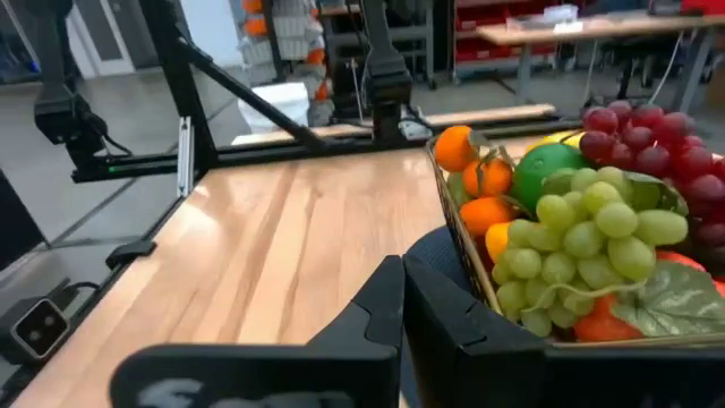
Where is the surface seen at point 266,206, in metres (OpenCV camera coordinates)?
(-0.151, 0.001, 0.569)

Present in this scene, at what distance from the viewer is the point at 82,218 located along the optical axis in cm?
241.9

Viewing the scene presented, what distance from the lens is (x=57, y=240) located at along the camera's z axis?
2208 mm

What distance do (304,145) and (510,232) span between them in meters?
0.545

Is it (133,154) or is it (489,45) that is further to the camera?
(489,45)

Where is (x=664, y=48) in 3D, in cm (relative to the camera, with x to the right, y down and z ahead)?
(215.9, -113.5, 260.3)

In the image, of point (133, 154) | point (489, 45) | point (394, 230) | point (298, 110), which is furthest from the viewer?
point (489, 45)

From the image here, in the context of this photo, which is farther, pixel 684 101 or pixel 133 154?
pixel 684 101

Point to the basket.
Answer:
(453, 215)

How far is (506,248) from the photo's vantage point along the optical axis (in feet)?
0.775

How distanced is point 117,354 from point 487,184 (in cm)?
37.9

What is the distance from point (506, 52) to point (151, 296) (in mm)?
4591

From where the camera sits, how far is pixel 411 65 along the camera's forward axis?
170.52 inches

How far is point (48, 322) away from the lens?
35.2cm

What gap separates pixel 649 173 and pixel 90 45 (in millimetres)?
6863

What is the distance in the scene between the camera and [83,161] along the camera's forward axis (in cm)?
71.5

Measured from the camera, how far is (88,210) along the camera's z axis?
250.7cm

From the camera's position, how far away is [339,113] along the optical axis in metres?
3.649
